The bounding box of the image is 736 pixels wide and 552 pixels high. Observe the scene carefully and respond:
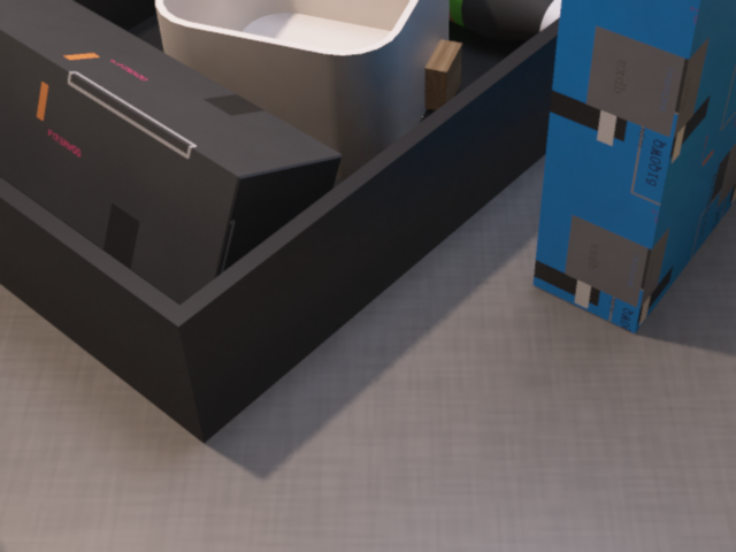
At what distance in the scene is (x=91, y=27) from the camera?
1.971 feet

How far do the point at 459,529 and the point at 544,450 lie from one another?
5.3 cm

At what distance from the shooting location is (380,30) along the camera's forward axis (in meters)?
0.705

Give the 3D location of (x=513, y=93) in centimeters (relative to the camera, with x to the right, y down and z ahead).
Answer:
(6.9, -8.6, 57.5)

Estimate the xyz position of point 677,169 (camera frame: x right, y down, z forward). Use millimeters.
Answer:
(125, -43, 489)

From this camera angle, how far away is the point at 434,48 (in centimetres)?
64.4

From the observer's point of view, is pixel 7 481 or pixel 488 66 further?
pixel 488 66

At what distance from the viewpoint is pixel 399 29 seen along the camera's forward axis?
57.7cm

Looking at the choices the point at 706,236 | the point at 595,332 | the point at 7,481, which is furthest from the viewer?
the point at 706,236

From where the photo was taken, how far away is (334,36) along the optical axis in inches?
27.66

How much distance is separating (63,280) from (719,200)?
0.996 feet

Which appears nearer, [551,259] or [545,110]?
[551,259]

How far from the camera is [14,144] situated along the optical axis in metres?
0.576

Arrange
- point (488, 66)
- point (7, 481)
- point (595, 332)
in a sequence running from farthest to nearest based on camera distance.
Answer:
point (488, 66) > point (595, 332) > point (7, 481)

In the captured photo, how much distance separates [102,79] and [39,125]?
0.139ft

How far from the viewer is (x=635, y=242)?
0.511 metres

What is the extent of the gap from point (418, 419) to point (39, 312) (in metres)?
0.185

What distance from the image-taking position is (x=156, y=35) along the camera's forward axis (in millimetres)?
714

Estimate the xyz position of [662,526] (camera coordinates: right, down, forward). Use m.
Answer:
(0.116, 0.099, 0.479)

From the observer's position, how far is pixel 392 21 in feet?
2.292

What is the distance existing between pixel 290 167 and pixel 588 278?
0.143 metres

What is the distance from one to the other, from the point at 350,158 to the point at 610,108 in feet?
0.560
